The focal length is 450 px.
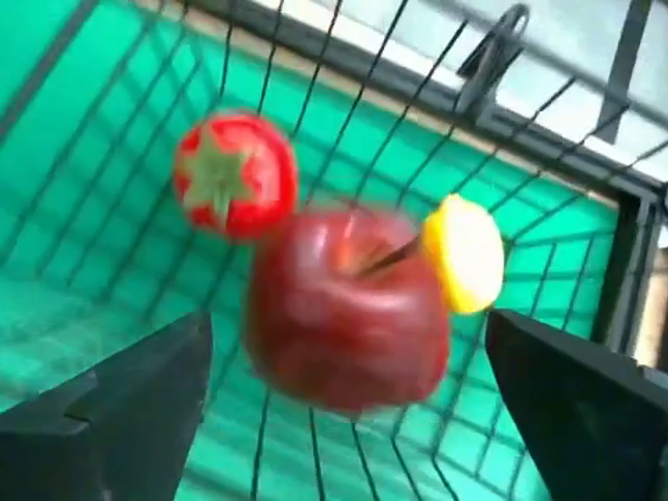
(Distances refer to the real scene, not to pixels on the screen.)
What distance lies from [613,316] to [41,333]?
37.8 centimetres

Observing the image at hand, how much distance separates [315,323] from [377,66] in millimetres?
213

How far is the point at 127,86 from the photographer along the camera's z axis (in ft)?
0.988

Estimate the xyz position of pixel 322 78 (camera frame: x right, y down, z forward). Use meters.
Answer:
(-0.009, -0.125, 0.329)

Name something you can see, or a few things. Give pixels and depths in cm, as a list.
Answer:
- dark red apple [345, 312]: 18.5 cm
- red tomato [233, 173]: 23.8 cm

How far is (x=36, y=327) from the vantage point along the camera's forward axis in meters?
0.264

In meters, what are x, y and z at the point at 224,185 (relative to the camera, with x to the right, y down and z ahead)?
(-0.058, -0.035, 0.239)

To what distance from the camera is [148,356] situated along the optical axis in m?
0.077

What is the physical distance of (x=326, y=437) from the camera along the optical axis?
284 mm

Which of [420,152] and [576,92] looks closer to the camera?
[420,152]

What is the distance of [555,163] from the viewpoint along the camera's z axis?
33.9 centimetres

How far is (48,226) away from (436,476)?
0.295 m

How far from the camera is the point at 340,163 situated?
0.320m

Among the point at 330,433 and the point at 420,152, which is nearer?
the point at 330,433

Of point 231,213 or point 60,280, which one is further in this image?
point 60,280

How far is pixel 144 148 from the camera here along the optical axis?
11.65 inches

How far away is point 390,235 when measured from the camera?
8.10 inches

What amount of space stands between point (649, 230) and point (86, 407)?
0.388 meters
